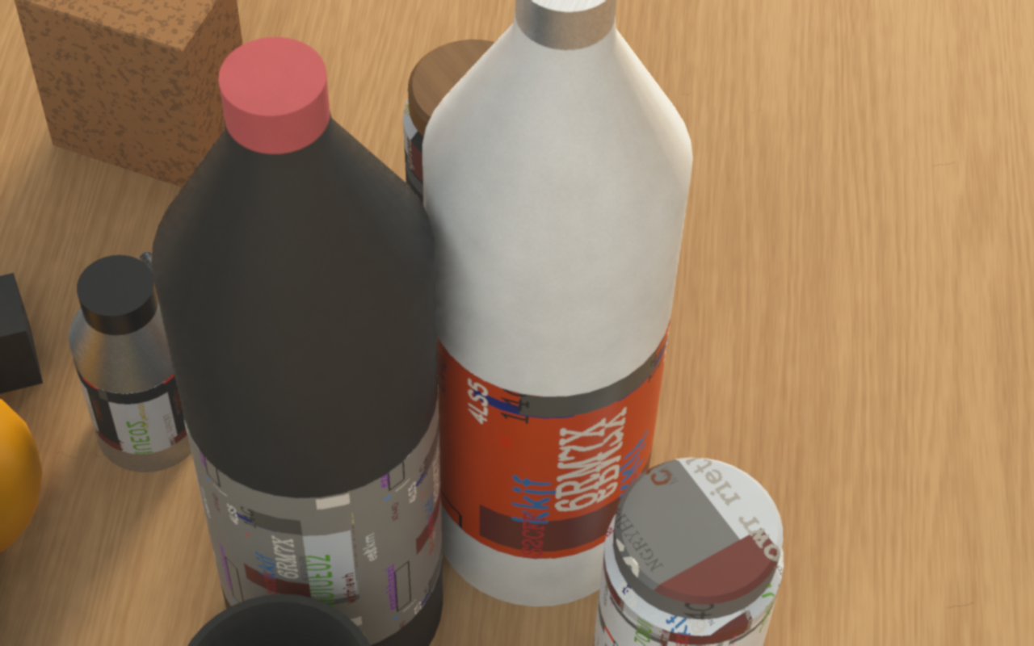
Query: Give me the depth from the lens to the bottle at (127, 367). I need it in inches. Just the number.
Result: 30.0
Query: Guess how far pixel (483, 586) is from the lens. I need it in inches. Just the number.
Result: 31.0
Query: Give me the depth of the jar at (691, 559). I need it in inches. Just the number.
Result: 25.8
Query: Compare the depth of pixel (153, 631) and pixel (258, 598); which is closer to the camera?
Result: pixel (258, 598)
